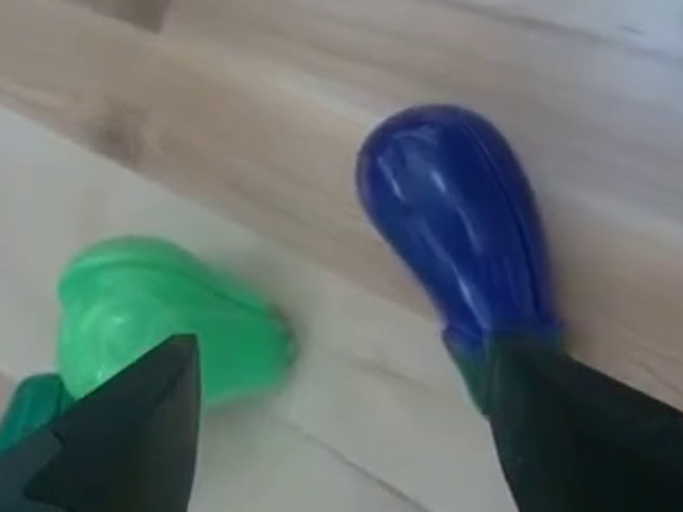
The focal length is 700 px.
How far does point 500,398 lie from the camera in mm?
102

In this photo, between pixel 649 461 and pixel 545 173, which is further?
pixel 545 173

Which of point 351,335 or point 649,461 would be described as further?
point 351,335

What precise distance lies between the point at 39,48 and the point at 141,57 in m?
0.05

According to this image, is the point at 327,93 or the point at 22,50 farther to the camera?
the point at 22,50

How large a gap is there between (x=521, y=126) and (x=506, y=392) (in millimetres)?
92

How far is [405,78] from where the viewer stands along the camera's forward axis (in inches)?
7.31

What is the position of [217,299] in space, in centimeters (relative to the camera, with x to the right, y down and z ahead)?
(-3.2, 1.1, 17.9)

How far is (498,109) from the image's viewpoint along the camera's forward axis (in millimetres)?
176

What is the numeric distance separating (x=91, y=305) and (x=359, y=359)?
0.07 metres

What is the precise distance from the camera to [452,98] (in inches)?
7.11

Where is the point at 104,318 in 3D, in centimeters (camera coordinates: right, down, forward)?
(-5.8, 1.5, 16.9)

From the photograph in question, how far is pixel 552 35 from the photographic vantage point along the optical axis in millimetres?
171

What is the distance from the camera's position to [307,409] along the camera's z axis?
0.20m

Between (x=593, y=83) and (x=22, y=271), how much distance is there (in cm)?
19.2

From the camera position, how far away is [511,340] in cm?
10.4

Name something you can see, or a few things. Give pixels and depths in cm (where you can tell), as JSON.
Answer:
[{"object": "light green toy", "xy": [171, 325]}, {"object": "purple eggplant toy", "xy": [457, 245], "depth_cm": 14.9}]

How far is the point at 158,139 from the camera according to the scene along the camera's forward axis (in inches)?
8.56
